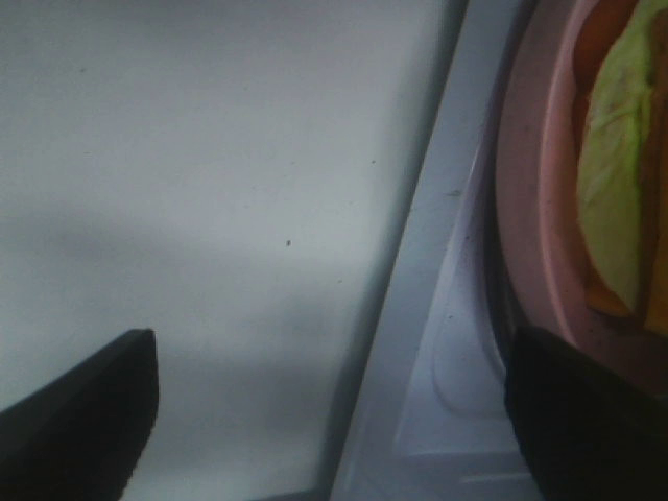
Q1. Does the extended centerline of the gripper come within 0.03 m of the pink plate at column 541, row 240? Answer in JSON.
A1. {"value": false}

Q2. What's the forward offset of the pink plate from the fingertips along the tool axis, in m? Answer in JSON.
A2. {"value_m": 0.074}

